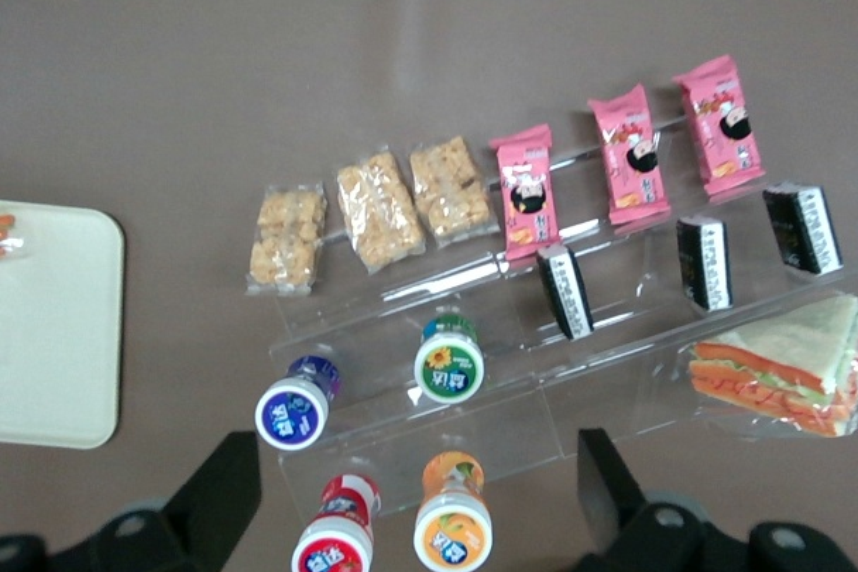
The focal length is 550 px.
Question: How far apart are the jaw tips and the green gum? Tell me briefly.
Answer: Estimated at 28.1 cm.

